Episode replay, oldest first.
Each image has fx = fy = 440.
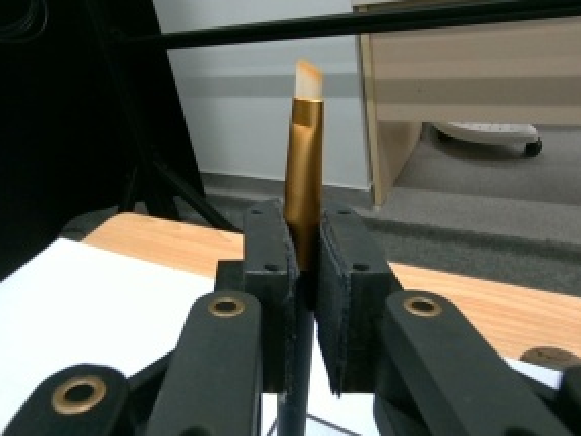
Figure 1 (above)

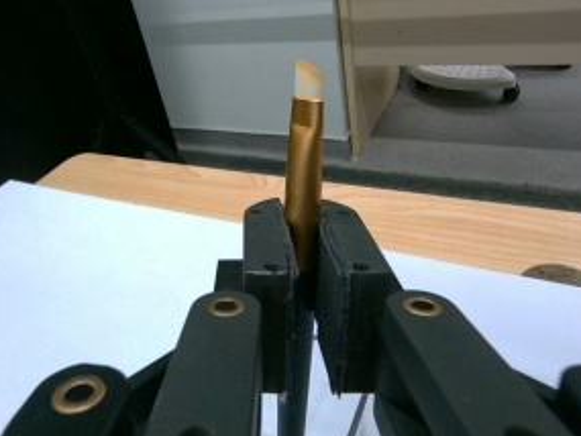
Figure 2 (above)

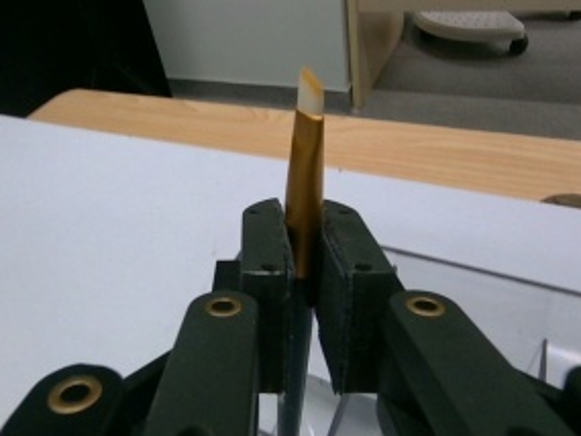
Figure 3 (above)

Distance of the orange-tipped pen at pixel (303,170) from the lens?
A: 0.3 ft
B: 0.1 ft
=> A
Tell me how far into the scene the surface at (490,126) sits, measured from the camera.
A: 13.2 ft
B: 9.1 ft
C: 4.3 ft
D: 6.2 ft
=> C
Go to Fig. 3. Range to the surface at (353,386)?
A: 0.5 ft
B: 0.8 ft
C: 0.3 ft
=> C
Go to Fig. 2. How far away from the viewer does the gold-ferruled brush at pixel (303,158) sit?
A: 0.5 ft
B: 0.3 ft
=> B
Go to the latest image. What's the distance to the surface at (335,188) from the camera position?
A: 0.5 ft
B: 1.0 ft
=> B
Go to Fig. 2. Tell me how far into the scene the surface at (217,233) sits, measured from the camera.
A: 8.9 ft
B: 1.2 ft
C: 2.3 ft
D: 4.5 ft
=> B
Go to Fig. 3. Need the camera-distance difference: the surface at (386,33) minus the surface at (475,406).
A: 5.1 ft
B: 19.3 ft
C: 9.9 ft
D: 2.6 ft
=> A
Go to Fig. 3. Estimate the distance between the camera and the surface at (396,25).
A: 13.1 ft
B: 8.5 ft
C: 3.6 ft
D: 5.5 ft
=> D
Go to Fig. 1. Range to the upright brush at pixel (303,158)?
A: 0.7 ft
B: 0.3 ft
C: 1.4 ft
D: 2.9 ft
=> B
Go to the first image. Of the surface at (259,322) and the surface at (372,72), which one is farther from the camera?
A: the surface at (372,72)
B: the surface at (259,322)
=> A
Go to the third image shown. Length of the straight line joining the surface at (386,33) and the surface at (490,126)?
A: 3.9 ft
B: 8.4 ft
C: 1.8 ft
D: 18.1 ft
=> C
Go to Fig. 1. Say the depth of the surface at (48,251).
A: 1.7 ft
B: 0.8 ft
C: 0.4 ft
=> A
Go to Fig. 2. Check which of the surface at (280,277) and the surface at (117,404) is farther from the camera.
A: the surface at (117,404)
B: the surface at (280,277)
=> B
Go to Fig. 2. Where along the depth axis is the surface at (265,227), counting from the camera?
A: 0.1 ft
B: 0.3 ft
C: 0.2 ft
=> B
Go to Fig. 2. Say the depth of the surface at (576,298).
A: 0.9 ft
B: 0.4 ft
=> A
